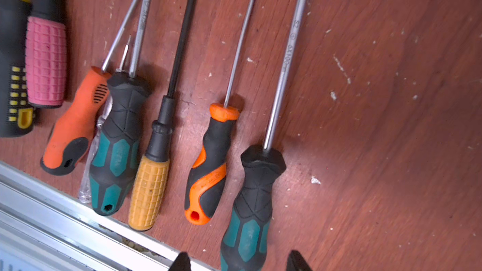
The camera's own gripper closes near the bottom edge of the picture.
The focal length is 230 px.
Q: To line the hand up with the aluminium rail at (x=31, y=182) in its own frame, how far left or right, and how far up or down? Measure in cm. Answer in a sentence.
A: Move the gripper 18.8 centimetres to the left and 3.6 centimetres down.
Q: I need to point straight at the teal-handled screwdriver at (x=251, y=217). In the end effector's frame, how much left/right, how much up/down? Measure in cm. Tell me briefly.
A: It's 0.4 centimetres to the right and 2.1 centimetres down.
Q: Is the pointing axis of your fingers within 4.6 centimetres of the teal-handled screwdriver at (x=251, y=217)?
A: Yes.
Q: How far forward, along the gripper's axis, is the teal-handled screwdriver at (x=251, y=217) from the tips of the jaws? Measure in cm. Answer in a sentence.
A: The forward offset of the teal-handled screwdriver at (x=251, y=217) from the gripper's fingertips along the gripper's pointing direction is 4.7 centimetres.
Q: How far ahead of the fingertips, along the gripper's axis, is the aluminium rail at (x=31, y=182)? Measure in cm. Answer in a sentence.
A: Ignoring sideways offset, the aluminium rail at (x=31, y=182) is ahead of the fingertips along the tool axis by 10.0 centimetres.
